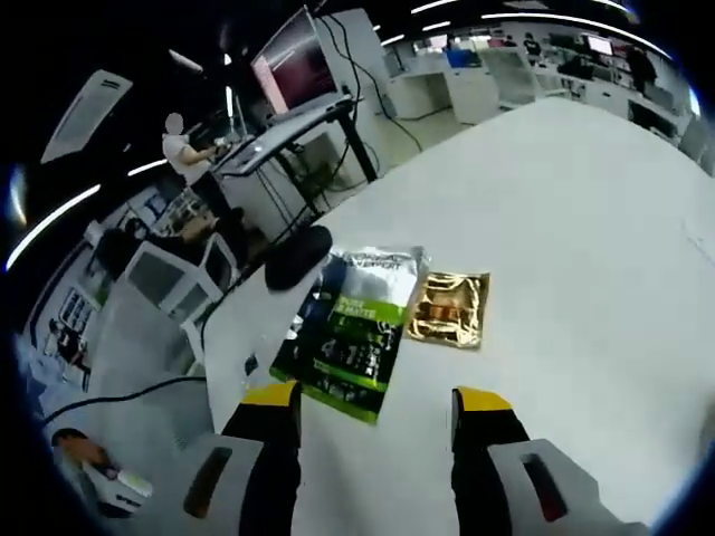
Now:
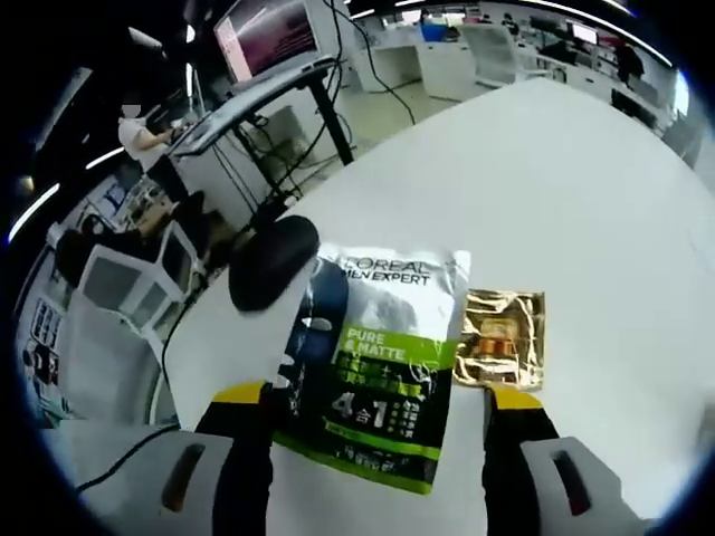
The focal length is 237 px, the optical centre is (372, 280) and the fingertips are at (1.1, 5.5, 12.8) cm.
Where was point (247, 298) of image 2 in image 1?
[277, 282]
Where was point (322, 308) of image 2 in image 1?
[327, 286]
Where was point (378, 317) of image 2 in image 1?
[362, 290]
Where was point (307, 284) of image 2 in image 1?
[320, 270]
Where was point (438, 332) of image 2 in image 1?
[401, 300]
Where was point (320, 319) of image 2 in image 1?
[324, 293]
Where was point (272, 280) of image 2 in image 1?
[296, 269]
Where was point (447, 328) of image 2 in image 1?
[408, 298]
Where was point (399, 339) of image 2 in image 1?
[374, 304]
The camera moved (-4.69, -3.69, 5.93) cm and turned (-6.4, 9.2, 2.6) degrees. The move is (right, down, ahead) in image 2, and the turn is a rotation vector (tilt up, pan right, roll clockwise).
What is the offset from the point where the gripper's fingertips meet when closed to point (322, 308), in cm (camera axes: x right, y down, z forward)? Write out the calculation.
Match in image 1: (327, 286)
Lens distortion: small
With the camera's turn undone = (327, 286) rotated by (6.4, -9.2, -2.6) degrees = (285, 262)
Parallax in y = 262 - 308 = -46 px
Pixels from centre = 262 - 280 = -18 px
Depth = (focal length · move down - pixels from centre · move ahead) / parallax = (237 · (-3.69) - (-18) · 5.93) / (-46) = (-874.53 - (-106.74)) / (-46) = -767.79 / (-46) = 16.7 cm
Right of the camera = (x - centre x) · depth / focal length = (322 - 372) · 16.7 / 237 = -3.5 cm
Down from the camera = (y - centre y) · depth / focal length = (308 - 280) · 16.7 / 237 = 2.0 cm
Offset = (right, down, depth) - fingertips = (-3.5, 2.0, 16.7) - (1.1, 5.5, 12.8) = (-4.6, -3.5, 3.9) cm
Between the fingers? no
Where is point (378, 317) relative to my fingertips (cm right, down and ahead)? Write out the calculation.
Match in image 1: (362, 290)
Lens distortion: small
With the camera's turn undone = (362, 290) rotated by (6.4, -9.2, -2.6) degrees = (323, 265)
Parallax in x = 323 - 378 = -55 px
Pixels from centre = 323 - 372 = -49 px
Depth = (focal length · move right - pixels from centre · move ahead) / parallax = (237 · (-4.69) - (-49) · 5.93) / (-55) = (-1111.53 - (-290.57)) / (-55) = -820.96 / (-55) = 14.9 cm
Right of the camera = (x - centre x) · depth / focal length = (378 - 372) · 14.9 / 237 = 0.4 cm
Down from the camera = (y - centre y) · depth / focal length = (317 - 280) · 14.9 / 237 = 2.3 cm
Offset = (right, down, depth) - fingertips = (0.4, 2.3, 14.9) - (1.1, 5.5, 12.8) = (-0.7, -3.2, 2.1) cm
Between the fingers? no
